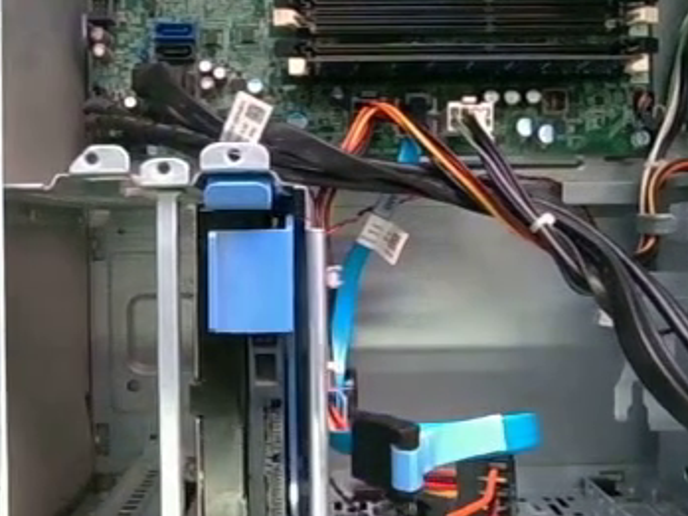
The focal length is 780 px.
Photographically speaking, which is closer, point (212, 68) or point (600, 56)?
point (600, 56)

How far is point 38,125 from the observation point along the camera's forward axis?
268 mm

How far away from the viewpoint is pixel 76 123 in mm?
314

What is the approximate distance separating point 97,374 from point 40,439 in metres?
0.077

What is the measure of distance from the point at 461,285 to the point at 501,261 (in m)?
0.021

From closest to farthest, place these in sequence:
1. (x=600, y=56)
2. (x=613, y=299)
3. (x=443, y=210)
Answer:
(x=613, y=299) < (x=600, y=56) < (x=443, y=210)

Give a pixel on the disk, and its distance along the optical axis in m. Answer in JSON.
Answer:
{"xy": [244, 412], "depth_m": 0.204}

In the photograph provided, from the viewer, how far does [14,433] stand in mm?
245

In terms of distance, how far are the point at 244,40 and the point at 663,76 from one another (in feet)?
0.606

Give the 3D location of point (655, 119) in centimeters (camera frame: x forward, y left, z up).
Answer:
(33.6, -13.3, 5.9)

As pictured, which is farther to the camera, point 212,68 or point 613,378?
point 613,378

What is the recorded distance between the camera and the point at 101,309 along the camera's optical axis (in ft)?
1.141

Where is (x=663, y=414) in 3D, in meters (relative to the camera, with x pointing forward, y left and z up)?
(0.301, -0.121, -0.059)

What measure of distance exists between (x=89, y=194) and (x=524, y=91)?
0.631 ft

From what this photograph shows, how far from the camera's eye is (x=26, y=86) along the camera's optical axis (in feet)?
0.848

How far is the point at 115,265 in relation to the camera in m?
0.349

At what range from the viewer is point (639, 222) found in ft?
1.067

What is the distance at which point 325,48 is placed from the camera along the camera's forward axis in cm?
32.8
